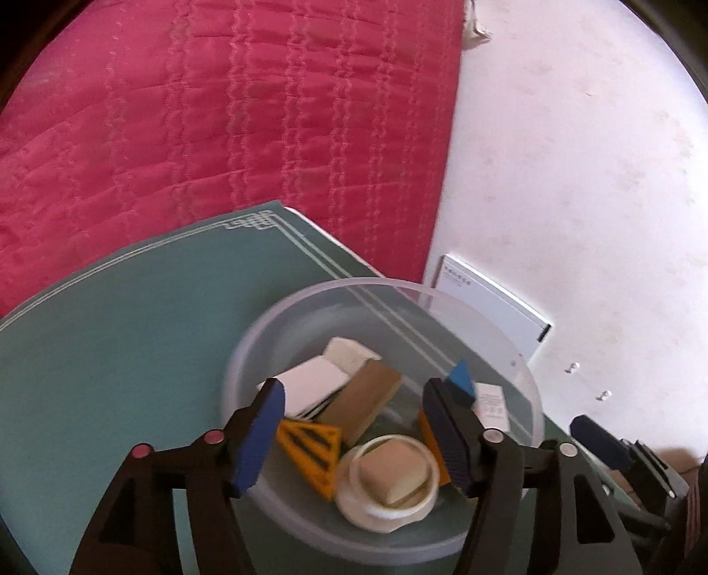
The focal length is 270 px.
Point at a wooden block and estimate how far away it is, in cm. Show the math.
Position in the image: (361, 405)
Edge pixels: (344, 386), (378, 414)
Apparent size = √((378 - 344)² + (414 - 386)²) = 44 px
Real size ≈ 2.9 cm
Depth = focal length × real size / apparent size = 270 × 2.9 / 44 = 17.8 cm
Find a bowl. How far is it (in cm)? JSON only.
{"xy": [248, 350], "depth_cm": 17.5}
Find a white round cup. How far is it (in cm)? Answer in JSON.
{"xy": [355, 500], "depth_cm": 12.3}
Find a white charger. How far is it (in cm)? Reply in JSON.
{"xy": [491, 400], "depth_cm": 17.8}
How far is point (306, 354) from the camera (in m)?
0.215
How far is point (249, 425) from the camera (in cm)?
7.7
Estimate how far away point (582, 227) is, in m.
0.469
